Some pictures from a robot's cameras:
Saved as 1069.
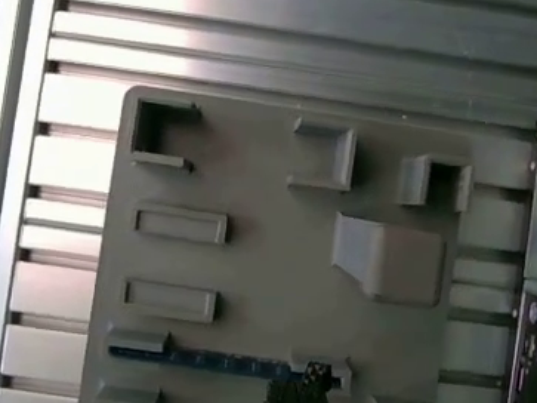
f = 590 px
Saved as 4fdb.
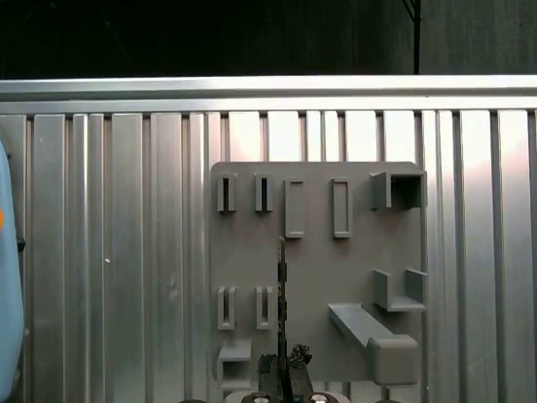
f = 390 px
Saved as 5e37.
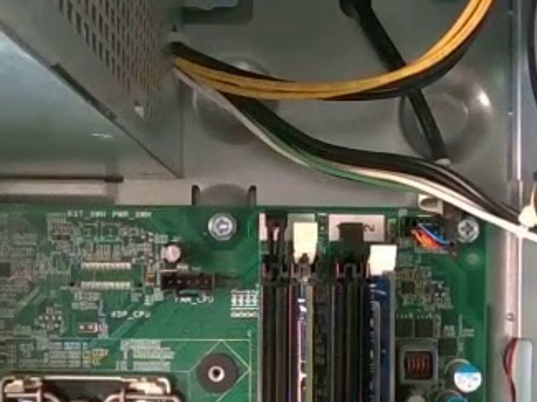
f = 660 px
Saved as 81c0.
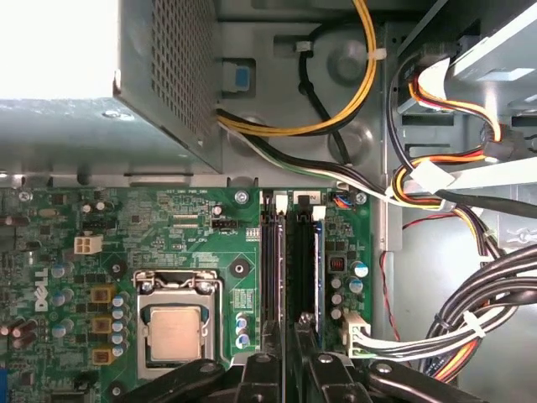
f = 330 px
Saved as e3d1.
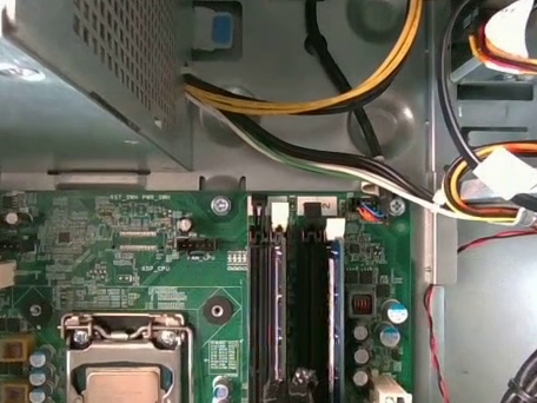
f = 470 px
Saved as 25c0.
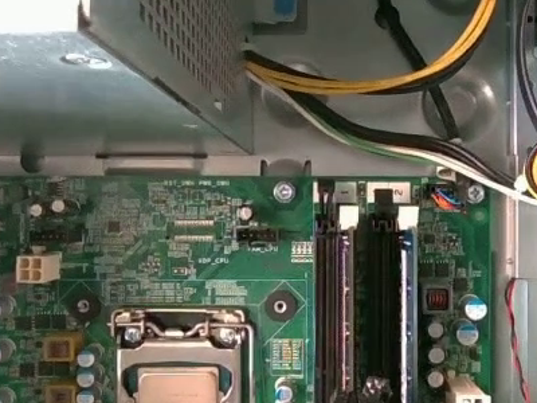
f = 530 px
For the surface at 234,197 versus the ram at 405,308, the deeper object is the surface at 234,197.
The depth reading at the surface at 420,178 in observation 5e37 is 19.1 cm.
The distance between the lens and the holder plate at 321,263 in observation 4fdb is 37.8 cm.
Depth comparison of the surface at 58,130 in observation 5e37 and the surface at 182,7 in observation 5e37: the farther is the surface at 182,7 in observation 5e37.
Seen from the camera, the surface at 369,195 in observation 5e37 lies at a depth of 20.0 cm.
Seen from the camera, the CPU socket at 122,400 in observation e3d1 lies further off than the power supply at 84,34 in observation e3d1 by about 10.8 cm.
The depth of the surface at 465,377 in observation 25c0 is 18.7 cm.
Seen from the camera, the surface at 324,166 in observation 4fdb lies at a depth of 38.2 cm.
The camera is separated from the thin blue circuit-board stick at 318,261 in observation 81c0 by 18.1 cm.
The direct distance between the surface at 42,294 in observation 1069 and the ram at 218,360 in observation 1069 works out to 11.8 cm.
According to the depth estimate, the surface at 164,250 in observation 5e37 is 18.7 cm from the camera.
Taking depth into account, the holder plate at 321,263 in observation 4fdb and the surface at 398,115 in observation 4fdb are 16.9 cm apart.
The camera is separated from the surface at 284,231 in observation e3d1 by 17.9 cm.
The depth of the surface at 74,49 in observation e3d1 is 7.0 cm.
